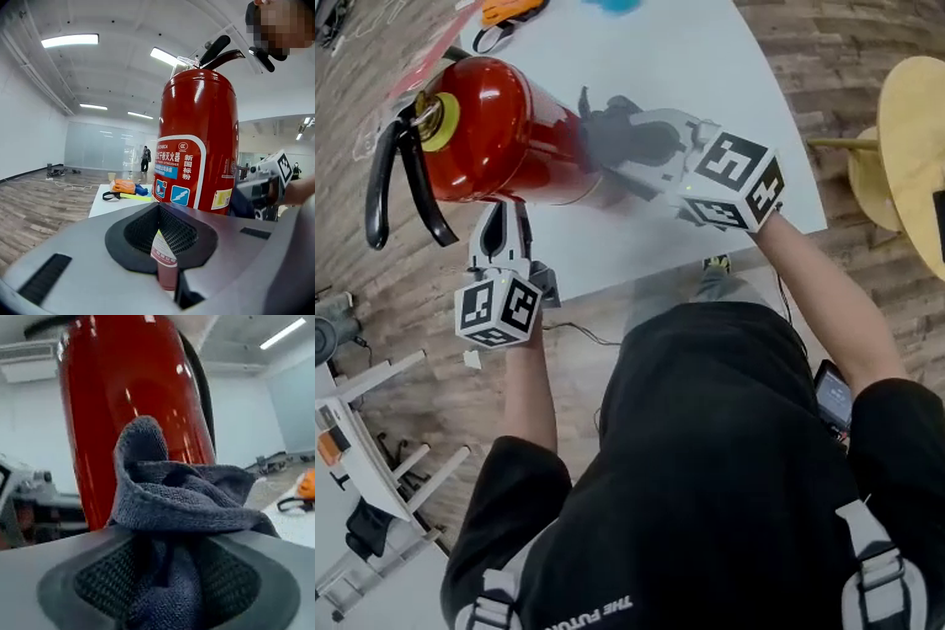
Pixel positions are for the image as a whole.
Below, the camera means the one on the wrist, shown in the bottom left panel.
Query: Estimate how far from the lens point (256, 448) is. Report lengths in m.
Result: 4.415 m
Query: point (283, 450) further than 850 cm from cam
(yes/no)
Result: no
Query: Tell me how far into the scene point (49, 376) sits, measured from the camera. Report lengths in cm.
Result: 285.1 cm
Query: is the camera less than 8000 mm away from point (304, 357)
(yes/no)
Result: yes
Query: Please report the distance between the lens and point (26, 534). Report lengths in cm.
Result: 20.3 cm
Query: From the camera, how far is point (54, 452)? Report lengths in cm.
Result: 313.3 cm
